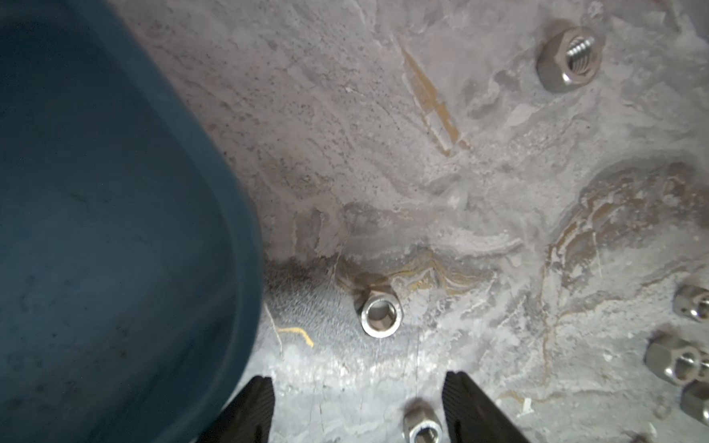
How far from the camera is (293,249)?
128 millimetres

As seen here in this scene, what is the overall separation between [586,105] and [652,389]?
0.576 feet

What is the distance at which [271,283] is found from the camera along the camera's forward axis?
128mm

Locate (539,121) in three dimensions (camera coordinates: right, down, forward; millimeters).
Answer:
(96, -48, 139)

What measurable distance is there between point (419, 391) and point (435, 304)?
4.7cm

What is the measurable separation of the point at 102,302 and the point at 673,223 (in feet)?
0.994

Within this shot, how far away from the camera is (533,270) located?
0.147m

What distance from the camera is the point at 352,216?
0.428 ft

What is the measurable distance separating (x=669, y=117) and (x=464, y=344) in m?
0.165

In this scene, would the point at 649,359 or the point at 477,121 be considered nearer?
the point at 477,121

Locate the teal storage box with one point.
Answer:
(250, 255)

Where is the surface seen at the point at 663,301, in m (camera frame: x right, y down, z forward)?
(0.191, 0.046, 0.162)

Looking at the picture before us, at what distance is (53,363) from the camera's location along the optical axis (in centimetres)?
11.6

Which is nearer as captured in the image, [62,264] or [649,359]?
[62,264]

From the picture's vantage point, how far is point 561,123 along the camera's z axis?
14.1 centimetres

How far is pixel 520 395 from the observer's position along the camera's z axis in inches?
6.06

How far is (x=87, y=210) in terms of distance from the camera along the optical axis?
0.111 metres
